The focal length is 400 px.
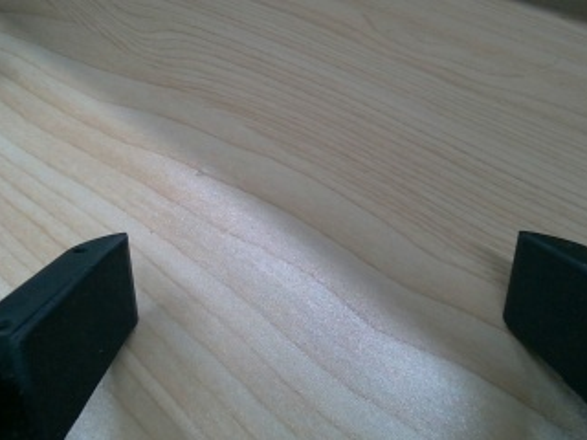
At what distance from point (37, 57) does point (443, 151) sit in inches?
7.70

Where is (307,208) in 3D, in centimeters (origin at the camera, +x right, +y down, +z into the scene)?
(0.5, -0.4, 13.9)

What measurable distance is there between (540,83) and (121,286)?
206 millimetres

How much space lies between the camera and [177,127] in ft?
0.534

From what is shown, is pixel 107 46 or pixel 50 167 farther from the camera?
pixel 107 46

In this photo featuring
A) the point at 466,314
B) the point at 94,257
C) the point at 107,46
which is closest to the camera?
the point at 94,257

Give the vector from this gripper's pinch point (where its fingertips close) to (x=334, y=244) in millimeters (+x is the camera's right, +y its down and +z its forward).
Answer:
(8, -1, 18)

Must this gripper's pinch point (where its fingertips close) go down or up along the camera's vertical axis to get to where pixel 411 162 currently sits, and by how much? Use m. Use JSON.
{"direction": "up", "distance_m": 0.031}

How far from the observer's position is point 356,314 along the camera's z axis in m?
0.116

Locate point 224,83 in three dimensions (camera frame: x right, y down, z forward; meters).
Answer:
(-0.032, -0.064, 0.186)

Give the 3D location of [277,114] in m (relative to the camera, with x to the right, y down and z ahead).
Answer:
(-0.007, -0.045, 0.171)

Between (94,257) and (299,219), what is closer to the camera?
(94,257)

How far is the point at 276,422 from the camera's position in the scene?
0.097 metres

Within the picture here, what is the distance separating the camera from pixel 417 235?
5.27 inches

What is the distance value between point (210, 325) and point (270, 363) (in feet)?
0.067

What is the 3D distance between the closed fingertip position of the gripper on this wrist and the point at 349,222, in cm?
2.8

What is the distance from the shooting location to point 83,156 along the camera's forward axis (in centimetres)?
15.0

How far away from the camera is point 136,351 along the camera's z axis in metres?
0.092

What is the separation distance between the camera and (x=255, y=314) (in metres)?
0.114

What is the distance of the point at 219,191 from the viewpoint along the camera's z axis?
143 mm

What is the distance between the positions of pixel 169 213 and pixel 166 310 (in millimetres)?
39

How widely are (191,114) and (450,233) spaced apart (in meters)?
0.113

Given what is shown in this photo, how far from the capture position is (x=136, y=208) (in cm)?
13.6

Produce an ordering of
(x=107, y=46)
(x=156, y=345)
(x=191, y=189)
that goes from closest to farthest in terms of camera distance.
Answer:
(x=156, y=345) → (x=191, y=189) → (x=107, y=46)

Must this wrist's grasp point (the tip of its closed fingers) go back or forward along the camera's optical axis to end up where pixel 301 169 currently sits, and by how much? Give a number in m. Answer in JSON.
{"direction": "forward", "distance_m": 0.038}

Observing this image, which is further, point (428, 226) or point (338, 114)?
point (338, 114)

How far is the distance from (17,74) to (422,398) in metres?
0.215
